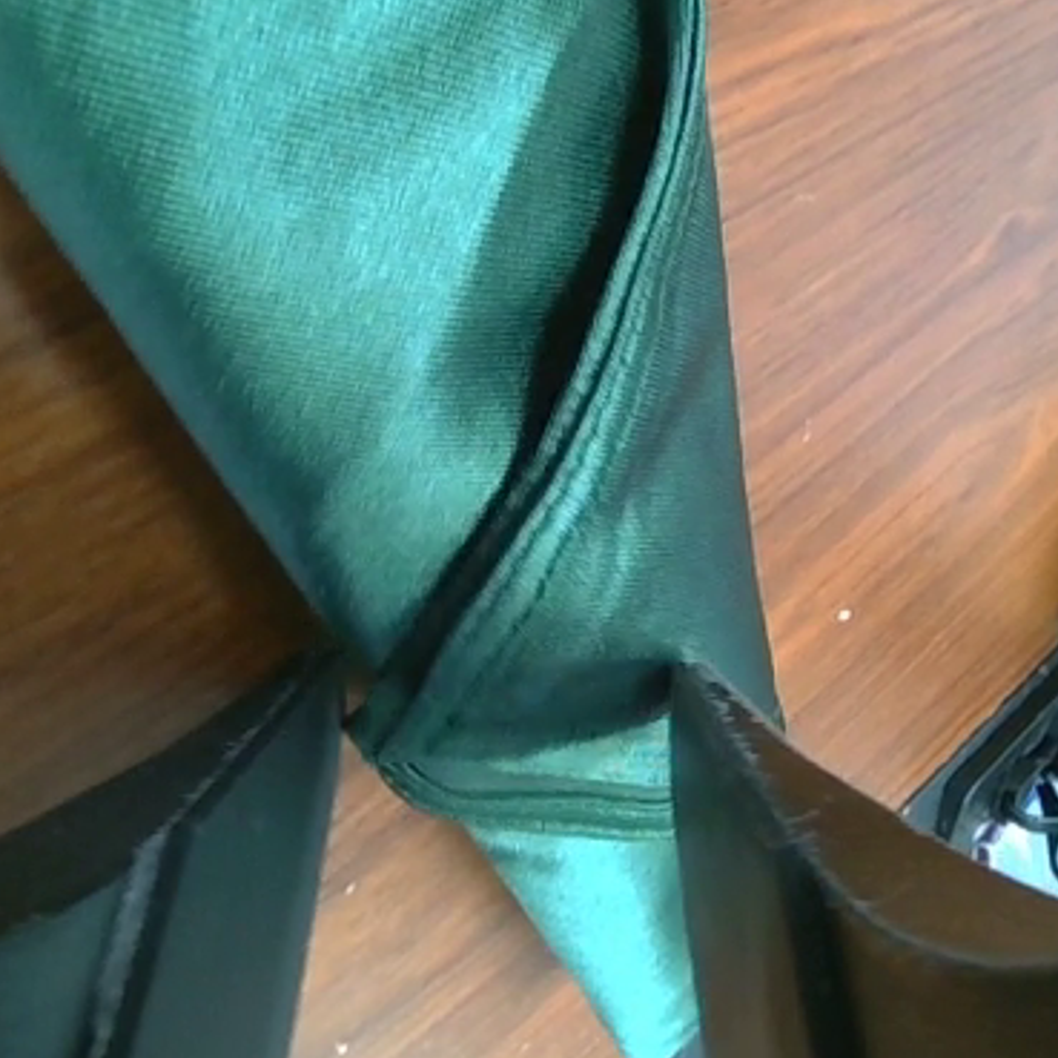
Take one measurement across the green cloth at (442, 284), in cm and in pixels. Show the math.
Actual span ~ 6.1 cm
Edges: (198, 441), (703, 119)
Span in the image = sqrt((703 - 198)**2 + (441 - 119)**2) = 599 px
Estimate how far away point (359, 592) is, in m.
0.120
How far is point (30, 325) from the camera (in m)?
0.100
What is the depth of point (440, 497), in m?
0.117
